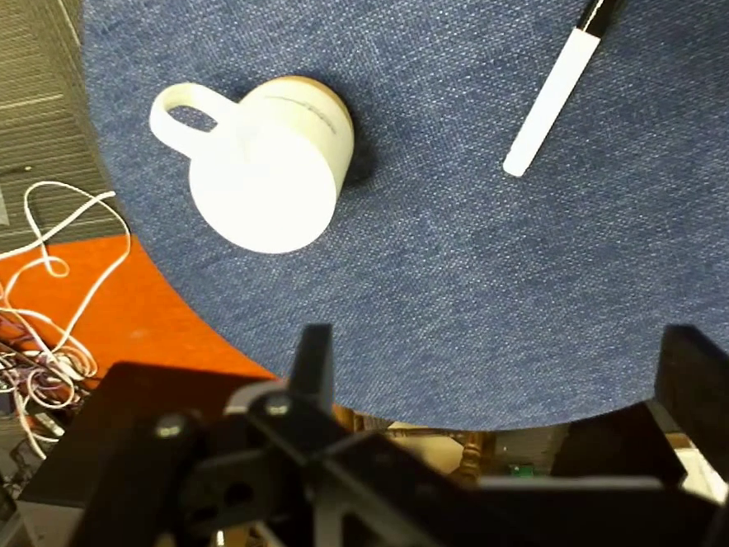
How far back from the lens is the surface at (x=553, y=160)?
Answer: 44.5 cm
depth from camera for the cup at pixel (x=268, y=177)
Answer: 35.8 cm
is the surface at (x=99, y=179) behind the surface at (x=482, y=96) depth-wise
True or false?
Answer: true
Could you estimate how much farther the surface at (x=566, y=203) is from the camera than the surface at (x=462, y=34)?
Answer: 6.1 cm
If I'm looking through this camera, how far away is the surface at (x=221, y=110)?
Answer: 40.7 cm
What is the depth value of the surface at (x=5, y=343)?
Answer: 168.0 cm
The surface at (x=482, y=96) is how far from the cup at pixel (x=268, y=177)?
Answer: 16.8 cm
